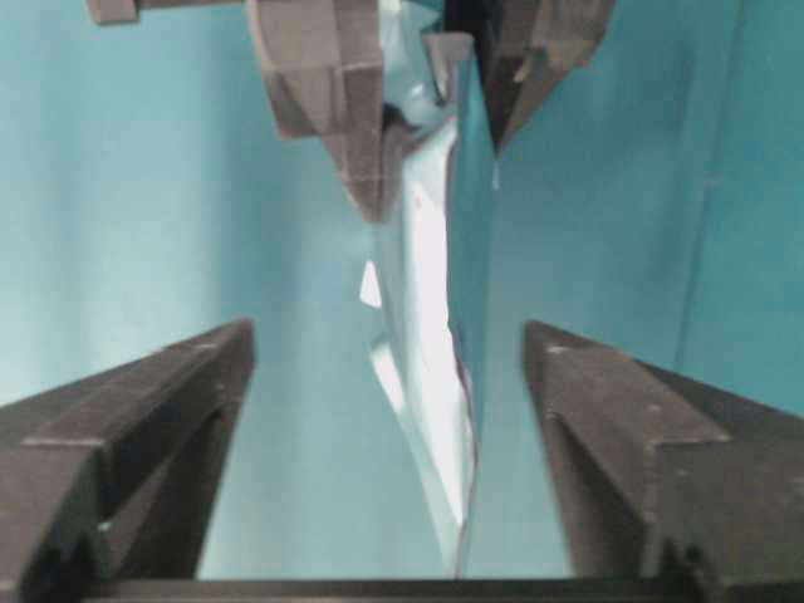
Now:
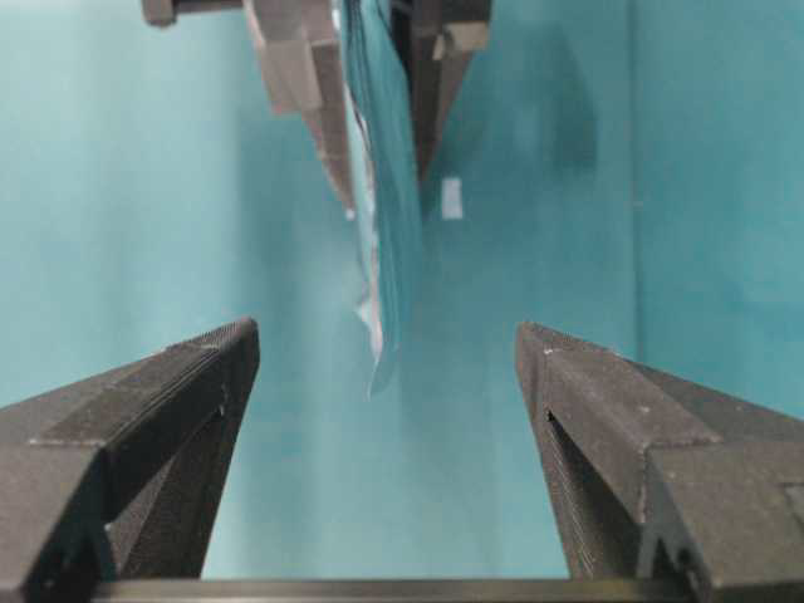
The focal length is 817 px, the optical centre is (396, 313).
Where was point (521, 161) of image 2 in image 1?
[586, 127]
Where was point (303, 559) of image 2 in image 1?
[288, 542]
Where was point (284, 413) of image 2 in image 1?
[273, 402]
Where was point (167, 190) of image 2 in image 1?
[132, 139]
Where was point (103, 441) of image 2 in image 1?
on the gripper
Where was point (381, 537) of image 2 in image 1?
[372, 524]
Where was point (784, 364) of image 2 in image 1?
out of view
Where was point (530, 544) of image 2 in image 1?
[529, 535]
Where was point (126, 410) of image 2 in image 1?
on the gripper
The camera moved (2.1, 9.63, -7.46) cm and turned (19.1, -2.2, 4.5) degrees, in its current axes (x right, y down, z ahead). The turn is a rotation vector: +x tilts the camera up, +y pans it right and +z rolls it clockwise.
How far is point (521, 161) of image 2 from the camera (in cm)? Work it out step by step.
Match in image 1: (586, 127)
Lens distortion: small
Corrected for the turn = (586, 127) rotated by (-19.1, 2.2, -4.5) degrees = (611, 387)
Shift in y = 387 - 161 = 226 px
Pixels from centre = 387 - 313 = 74 px
Depth = (focal length × move down - pixels from centre × move ahead) / shift = (817 × 9.63 - 74 × (-7.46)) / 226 = (7867.71 - (-552.04)) / 226 = 8419.75 / 226 = 37.3 cm
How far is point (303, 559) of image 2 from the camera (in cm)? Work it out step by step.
Match in image 1: (288, 542)
Lens distortion: small
Corrected for the turn = (288, 542) rotated by (-19.1, 2.2, -4.5) degrees = (337, 886)
Shift in y = 886 - 559 = 327 px
Pixels from centre = 886 - 313 = 573 px
Depth = (focal length × move down - pixels from centre × move ahead) / shift = (817 × 9.63 - 573 × (-7.46)) / 327 = (7867.71 - (-4274.58)) / 327 = 12142.29 / 327 = 37.1 cm
